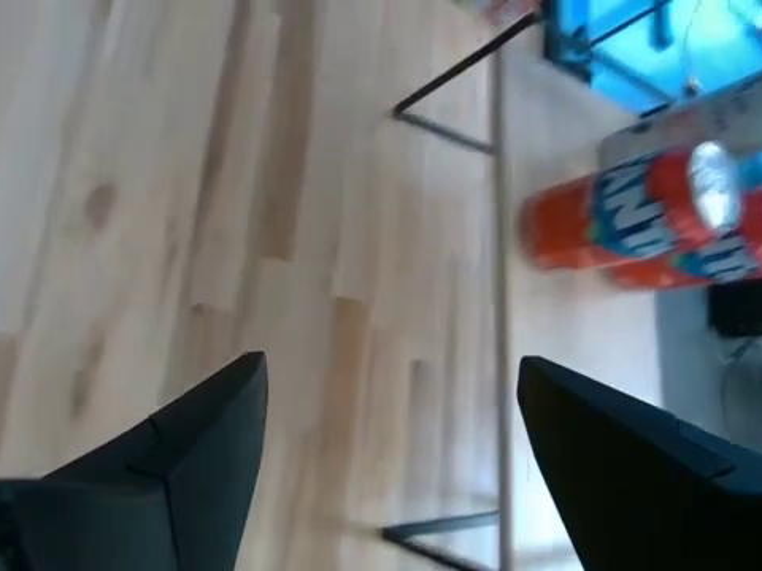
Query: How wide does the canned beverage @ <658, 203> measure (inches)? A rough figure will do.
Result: 2 in
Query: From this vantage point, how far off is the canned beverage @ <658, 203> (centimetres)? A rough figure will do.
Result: 29 cm
